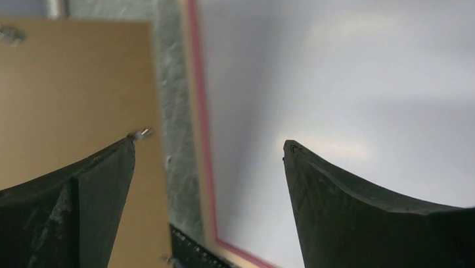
**how far do the fingers have to go forward to get to the metal clip at (4, 33)
Give it in centimetres.**
8.7 cm

**Is the metal clip at (4, 33) right of the gripper or left of it?**
left

